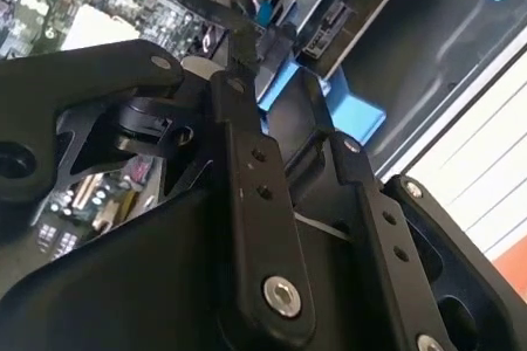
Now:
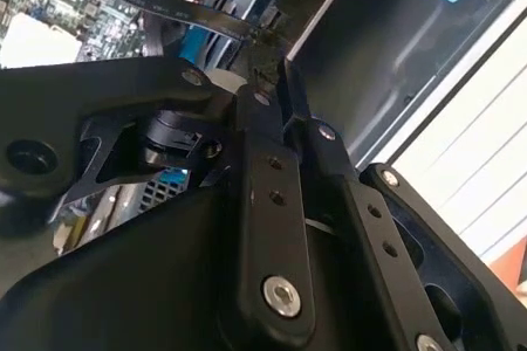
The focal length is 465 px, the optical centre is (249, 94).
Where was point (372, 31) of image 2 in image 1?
[415, 24]
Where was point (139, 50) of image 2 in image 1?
[192, 40]
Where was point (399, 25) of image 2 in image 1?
[441, 19]
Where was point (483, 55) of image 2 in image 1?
[522, 47]
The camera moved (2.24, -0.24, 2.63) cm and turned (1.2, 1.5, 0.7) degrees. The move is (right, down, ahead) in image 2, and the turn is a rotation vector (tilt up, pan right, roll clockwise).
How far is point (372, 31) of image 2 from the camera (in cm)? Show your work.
In image 1: (415, 24)
Lens distortion: small
Without the rotation = (415, 24) rotated by (-1.2, -1.5, -0.7) degrees = (400, 33)
Disparity in x = 400 − 372 = 28 px
Pixels from centre = 400 − 249 = 151 px
Depth = (focal length × move right − pixels from centre × move ahead) / disparity = (465 × 2.24 − 151 × 2.63) / 28 = (1041.6 − 397.13) / 28 = 644.47 / 28 = 23.0 cm
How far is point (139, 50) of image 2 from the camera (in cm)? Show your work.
In image 1: (192, 40)
Lens distortion: small
Without the rotation = (192, 40) rotated by (-1.2, -1.5, -0.7) degrees = (179, 50)
Disparity in x = 179 − 139 = 40 px
Pixels from centre = 179 − 249 = -70 px
Depth = (focal length × move right − pixels from centre × move ahead) / disparity = (465 × 2.24 − (-70) × 2.63) / 40 = (1041.6 − (-184.1)) / 40 = 1225.7 / 40 = 30.6 cm
